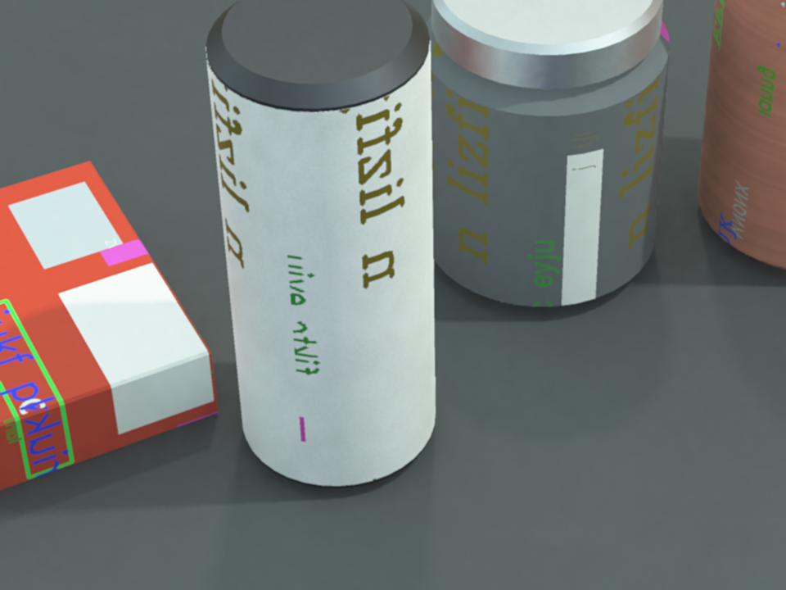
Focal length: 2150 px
From where the camera stands, is the can located at <327, 231> or the point at <563, 437> closer?
The can located at <327, 231>.
What is the depth value of the point at <29, 395>? Roughly is fine.
23 inches.
What is the distance between the camera and the point at <66, 264>? Roughly is fine.
24 inches.
Work out how far the can located at <327, 231> is from the point at <712, 99>. Roughly is fine.
6 inches.
Find the real distance, not the image one, between the point at <518, 57> and the point at <29, 395>. Roughly is fine.
6 inches.
What is the depth value of the point at <477, 34>? Roughly is fine.
23 inches.
Estimate how far the point at <66, 264> lies from the point at <563, 437> in the physical scene. Roughly is fine.
6 inches.
